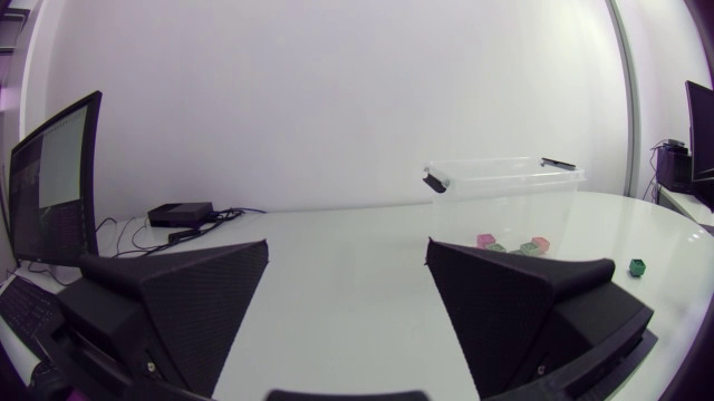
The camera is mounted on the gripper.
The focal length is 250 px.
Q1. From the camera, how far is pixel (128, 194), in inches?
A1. The depth is 33.0 in.

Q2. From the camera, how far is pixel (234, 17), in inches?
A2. The depth is 26.6 in.

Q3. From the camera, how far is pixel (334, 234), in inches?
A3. The depth is 24.5 in.

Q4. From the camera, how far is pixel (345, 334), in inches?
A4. The depth is 11.3 in.

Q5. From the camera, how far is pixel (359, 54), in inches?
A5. The depth is 27.8 in.

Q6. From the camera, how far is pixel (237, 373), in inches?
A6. The depth is 8.4 in.

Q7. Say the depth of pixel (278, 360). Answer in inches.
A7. 9.5 in from the camera.

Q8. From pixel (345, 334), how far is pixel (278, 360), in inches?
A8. Close to 3.7 in.

